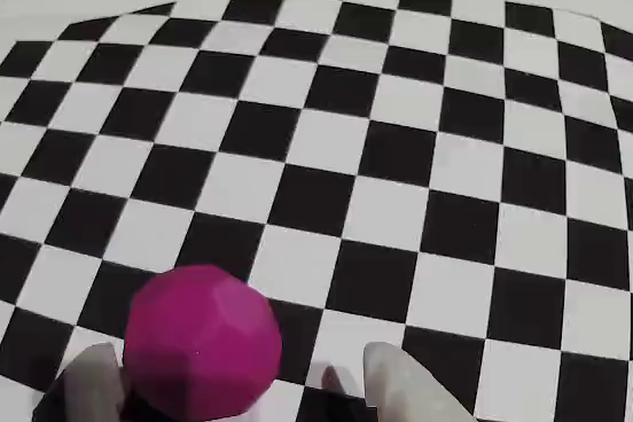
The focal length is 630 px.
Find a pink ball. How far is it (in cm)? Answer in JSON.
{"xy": [203, 340], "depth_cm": 11.7}
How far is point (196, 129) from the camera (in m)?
0.181
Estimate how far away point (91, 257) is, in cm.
16.1
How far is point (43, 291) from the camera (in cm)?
15.6
